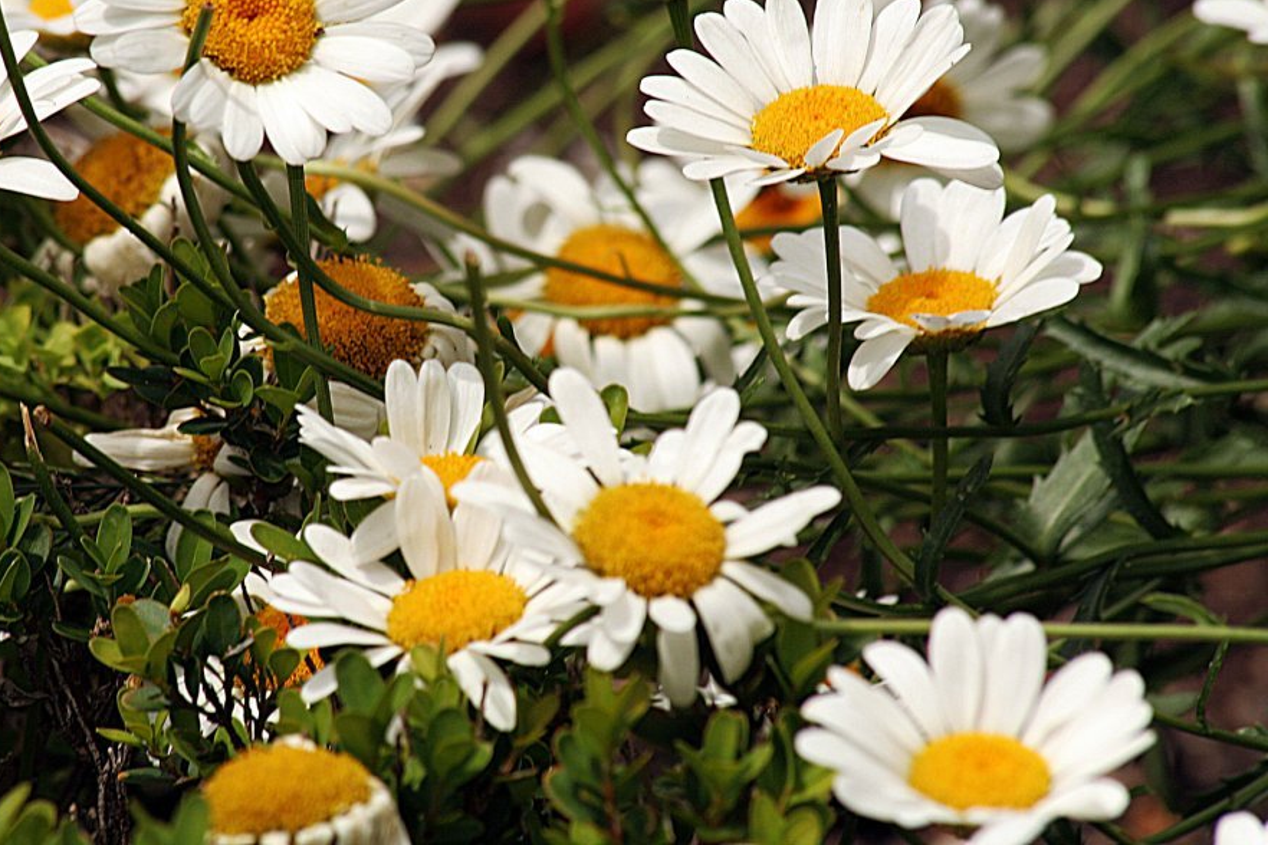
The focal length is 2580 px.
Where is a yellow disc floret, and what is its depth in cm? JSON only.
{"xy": [653, 539], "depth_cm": 30.7}
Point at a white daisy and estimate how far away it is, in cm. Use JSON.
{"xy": [654, 532], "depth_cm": 30.7}
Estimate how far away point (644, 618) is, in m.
0.311
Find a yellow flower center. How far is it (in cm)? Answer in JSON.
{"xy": [354, 324], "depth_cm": 37.1}
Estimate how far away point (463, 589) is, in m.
0.320
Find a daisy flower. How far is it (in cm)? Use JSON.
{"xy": [814, 92], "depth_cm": 34.7}
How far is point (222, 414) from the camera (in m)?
0.362
